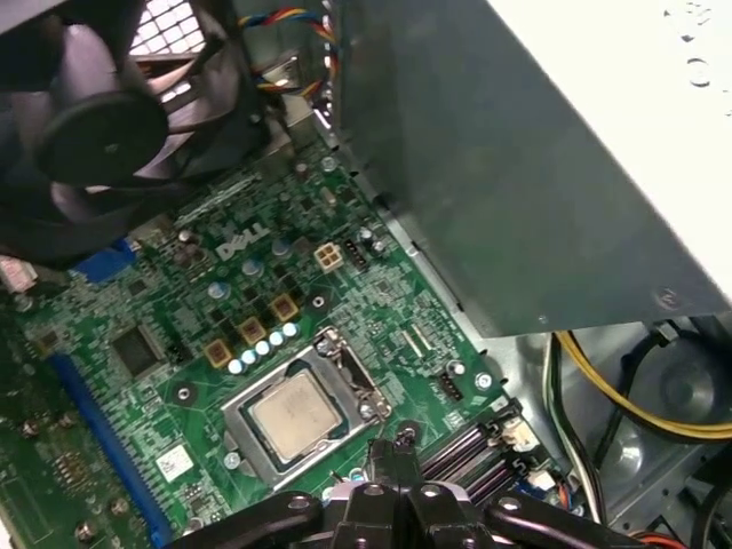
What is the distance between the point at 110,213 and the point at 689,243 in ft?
0.570

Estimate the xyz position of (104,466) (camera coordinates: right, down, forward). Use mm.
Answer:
(-109, 77, 185)

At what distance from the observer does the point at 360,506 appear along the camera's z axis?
9.5 cm

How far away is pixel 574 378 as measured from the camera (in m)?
0.231

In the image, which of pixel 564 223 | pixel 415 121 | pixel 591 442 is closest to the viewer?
pixel 564 223

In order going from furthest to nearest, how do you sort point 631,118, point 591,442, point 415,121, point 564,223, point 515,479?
1. point 591,442
2. point 515,479
3. point 415,121
4. point 564,223
5. point 631,118

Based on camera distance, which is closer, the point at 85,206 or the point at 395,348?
the point at 85,206

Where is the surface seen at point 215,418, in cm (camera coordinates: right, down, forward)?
(-7.0, 6.4, 20.9)

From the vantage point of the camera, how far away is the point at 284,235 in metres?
0.225

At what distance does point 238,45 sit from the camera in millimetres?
125

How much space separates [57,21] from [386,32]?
8.5 centimetres

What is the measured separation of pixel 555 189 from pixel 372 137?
10.8 cm

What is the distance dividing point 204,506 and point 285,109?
0.183 m

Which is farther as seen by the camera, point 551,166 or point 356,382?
point 356,382

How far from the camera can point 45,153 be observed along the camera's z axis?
11.6 centimetres

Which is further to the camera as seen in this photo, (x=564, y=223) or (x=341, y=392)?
(x=341, y=392)

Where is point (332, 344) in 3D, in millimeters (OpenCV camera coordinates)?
(-16, 30, 213)

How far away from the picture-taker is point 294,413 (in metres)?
0.205

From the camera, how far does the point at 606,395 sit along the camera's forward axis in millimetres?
191

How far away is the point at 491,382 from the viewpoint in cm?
21.8

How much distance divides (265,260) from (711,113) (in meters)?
0.180

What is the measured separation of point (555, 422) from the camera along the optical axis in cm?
21.2
